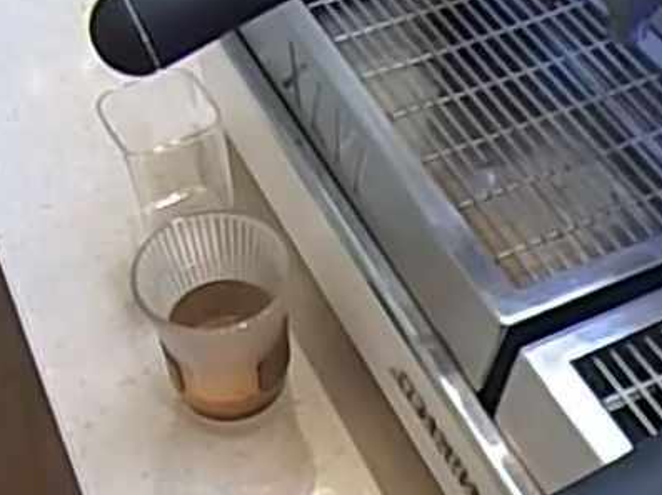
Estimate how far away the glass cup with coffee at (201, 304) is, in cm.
62.2
